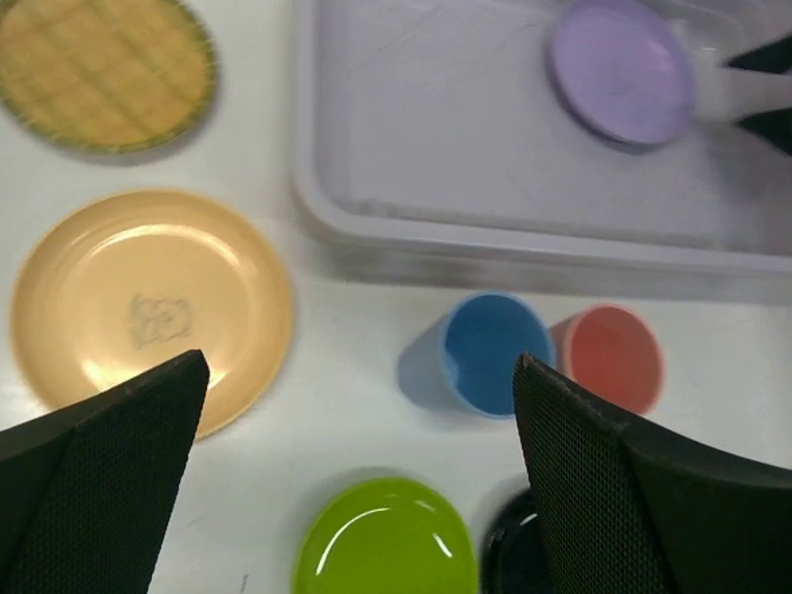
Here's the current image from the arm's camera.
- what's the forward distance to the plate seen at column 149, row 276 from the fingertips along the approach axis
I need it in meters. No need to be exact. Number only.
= 0.20
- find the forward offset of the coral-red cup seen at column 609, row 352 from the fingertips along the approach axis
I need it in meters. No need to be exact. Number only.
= 0.16
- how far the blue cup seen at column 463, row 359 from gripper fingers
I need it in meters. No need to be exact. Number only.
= 0.32
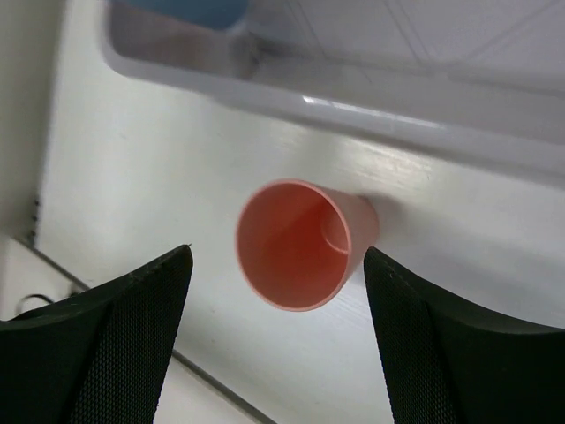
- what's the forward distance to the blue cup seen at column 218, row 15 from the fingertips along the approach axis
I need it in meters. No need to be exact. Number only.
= 0.25
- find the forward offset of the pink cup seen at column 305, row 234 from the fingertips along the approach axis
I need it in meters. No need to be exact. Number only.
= 0.11
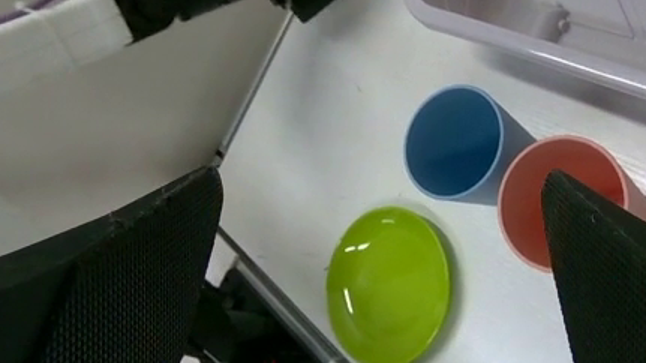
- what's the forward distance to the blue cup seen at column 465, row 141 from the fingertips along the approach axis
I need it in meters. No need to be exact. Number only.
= 0.21
